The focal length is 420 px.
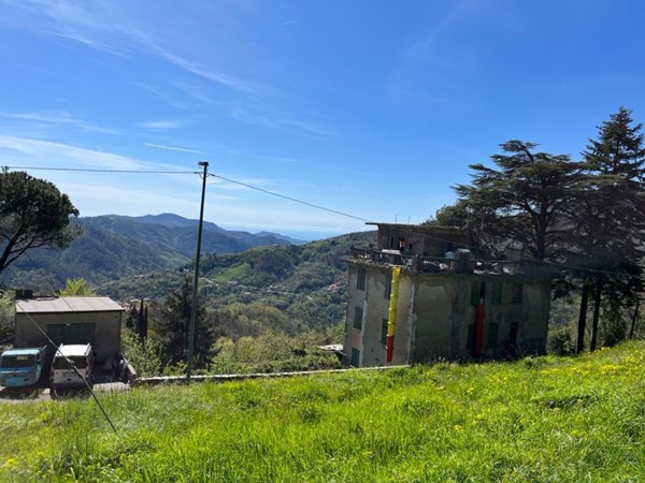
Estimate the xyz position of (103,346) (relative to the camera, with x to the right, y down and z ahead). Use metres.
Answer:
(-12.32, 5.90, 23.83)

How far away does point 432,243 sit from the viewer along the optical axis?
2791cm

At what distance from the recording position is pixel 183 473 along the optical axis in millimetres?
4879

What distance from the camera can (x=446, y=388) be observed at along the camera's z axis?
31.9 feet

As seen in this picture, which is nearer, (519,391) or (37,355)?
(519,391)

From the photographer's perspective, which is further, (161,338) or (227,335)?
(227,335)

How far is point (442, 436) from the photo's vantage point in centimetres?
567

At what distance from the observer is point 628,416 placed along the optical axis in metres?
5.52

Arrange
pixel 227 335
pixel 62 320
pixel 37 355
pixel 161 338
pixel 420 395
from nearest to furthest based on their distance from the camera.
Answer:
pixel 420 395 < pixel 37 355 < pixel 62 320 < pixel 161 338 < pixel 227 335

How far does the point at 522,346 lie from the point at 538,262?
18.3ft

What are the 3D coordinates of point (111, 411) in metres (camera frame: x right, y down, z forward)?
(-4.39, 3.54, 8.80)

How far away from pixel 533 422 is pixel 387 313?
63.9ft

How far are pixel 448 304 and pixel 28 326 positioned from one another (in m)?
22.5

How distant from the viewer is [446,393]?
8.80m

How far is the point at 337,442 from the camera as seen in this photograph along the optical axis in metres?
5.60

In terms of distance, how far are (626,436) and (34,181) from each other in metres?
35.3

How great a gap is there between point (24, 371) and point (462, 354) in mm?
21805

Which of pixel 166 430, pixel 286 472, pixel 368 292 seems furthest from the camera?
pixel 368 292

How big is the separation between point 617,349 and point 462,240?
50.7 feet

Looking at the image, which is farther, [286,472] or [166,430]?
[166,430]

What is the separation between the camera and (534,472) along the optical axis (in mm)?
4324

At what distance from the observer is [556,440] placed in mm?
5074

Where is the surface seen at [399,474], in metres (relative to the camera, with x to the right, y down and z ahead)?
(0.81, 2.46, 4.45)
